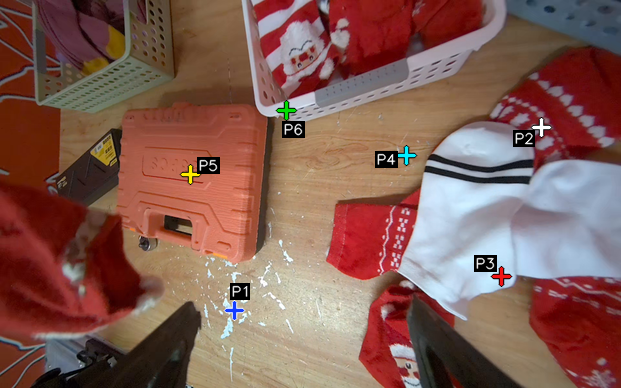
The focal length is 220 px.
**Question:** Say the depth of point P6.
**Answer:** 21.6 cm

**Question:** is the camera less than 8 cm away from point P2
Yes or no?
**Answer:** no

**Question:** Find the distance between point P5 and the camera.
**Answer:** 30.1 cm

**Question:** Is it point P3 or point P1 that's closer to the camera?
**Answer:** point P3

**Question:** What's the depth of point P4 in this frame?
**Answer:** 24.9 cm

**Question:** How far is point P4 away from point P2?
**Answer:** 11.1 cm

